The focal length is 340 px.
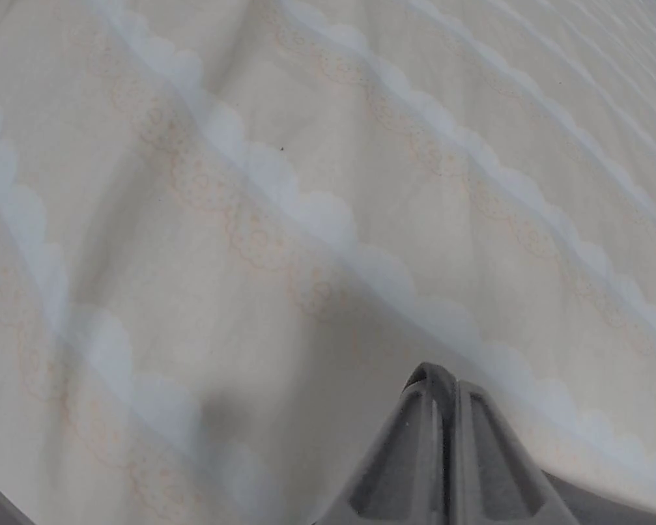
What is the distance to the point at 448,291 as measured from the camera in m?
0.120

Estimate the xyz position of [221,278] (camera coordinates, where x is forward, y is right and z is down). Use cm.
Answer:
(11.1, -3.4, 0.5)

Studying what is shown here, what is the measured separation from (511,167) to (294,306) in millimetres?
117

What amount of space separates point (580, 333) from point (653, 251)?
94 mm

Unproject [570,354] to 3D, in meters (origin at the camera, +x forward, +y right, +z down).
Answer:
(0.117, 0.099, 0.043)

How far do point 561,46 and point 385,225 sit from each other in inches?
9.11

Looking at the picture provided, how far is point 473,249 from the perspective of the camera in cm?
12.6

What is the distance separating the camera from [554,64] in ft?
0.582

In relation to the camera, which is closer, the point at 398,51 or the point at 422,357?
the point at 422,357

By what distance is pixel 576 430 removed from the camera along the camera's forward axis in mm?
108

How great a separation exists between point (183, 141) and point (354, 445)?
11.7 centimetres

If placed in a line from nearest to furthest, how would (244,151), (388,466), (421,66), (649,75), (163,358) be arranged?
(388,466)
(163,358)
(244,151)
(421,66)
(649,75)

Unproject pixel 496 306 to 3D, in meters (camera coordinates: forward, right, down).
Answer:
(0.120, 0.064, 0.019)

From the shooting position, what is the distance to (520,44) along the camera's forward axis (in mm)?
176

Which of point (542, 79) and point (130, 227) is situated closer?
point (130, 227)

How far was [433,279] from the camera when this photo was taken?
120 mm

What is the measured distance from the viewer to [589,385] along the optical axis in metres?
0.114

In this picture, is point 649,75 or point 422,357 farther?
point 649,75

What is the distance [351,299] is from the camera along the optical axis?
115mm

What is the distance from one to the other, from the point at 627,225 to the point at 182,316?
0.222 metres

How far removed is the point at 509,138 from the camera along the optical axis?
146 millimetres

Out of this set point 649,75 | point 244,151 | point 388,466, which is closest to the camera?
point 388,466

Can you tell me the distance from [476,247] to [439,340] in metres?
0.041
